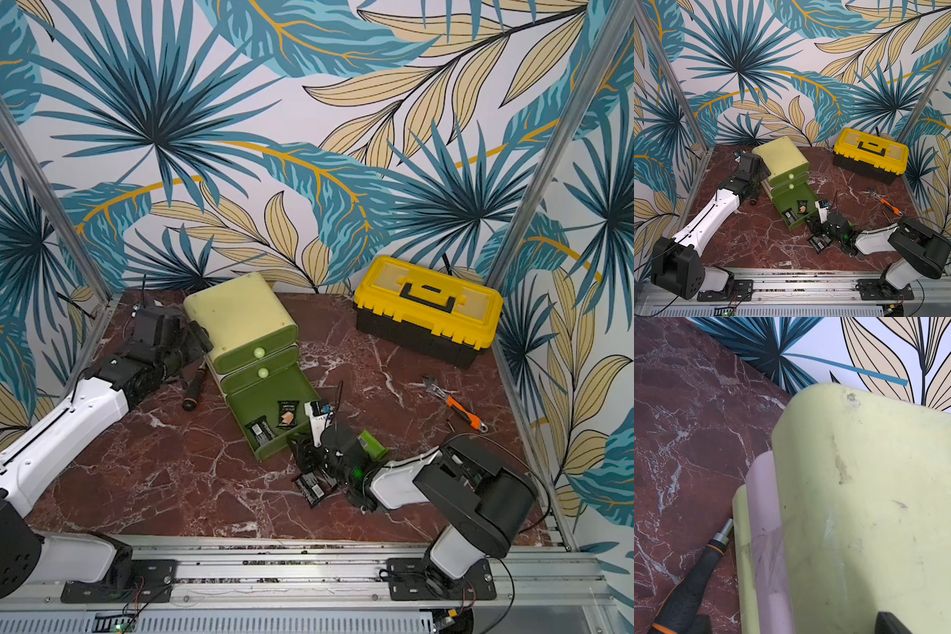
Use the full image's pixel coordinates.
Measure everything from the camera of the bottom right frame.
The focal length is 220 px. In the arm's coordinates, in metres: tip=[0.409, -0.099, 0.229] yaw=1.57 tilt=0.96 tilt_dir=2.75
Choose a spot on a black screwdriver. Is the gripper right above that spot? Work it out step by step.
Black screwdriver: at (689, 591)
Where the gripper would land: (710, 604)
Error right in the picture ≈ -0.028 m
Error up in the picture ≈ 0.014 m
Picture right, in the arm's axes = (cos(yaw), sin(yaw)) = (cos(1.57), sin(1.57)) = (0.001, 1.000)
Picture up, in the arm's axes = (-sin(yaw), cos(yaw)) = (-1.000, 0.001)
Move = error right × picture right + error up × picture up = -0.028 × (0.001, 1.000) + 0.014 × (-1.000, 0.001) = (-0.014, -0.028) m
Goal = tip + move = (0.409, -0.099) + (-0.014, -0.028) = (0.395, -0.127) m
Distance to move = √((-0.014)² + (-0.028)²) = 0.031 m
Lined up (within 0.02 m)? 0.031 ≥ 0.02, so no
